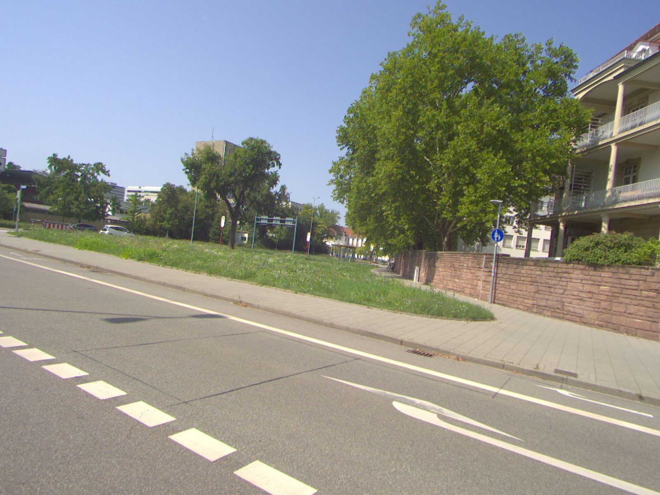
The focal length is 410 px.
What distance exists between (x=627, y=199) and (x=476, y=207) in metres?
10.2

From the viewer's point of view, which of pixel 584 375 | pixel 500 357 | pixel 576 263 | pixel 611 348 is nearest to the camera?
pixel 584 375

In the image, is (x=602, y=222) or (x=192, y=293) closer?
(x=192, y=293)

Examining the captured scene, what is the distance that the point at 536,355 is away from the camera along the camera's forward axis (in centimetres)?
834

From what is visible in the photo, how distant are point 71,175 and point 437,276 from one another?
214ft

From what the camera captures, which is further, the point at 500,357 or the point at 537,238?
the point at 537,238

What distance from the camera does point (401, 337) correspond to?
869cm

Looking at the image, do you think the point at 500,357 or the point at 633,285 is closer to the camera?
the point at 500,357

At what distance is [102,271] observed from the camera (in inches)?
575

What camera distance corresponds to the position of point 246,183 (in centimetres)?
3816

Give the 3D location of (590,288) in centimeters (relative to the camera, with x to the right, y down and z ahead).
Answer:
(930, 142, 1460)

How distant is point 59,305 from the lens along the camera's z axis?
7542 millimetres

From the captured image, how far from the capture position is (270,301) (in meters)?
11.3

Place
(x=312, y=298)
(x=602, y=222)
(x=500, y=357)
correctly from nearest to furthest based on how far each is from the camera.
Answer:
(x=500, y=357)
(x=312, y=298)
(x=602, y=222)

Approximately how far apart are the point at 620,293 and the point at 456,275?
975cm

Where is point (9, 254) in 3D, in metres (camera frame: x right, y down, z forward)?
(-12.70, 0.28, 15.95)

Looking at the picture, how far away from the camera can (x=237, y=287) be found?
13.4 m

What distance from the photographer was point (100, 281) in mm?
11843

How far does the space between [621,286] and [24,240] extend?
2889 cm

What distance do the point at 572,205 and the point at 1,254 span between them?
33.7m

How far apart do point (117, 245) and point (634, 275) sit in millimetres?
22839

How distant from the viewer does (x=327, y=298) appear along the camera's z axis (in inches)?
510

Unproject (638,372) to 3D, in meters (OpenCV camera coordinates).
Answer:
(6.00, 2.35, 7.95)
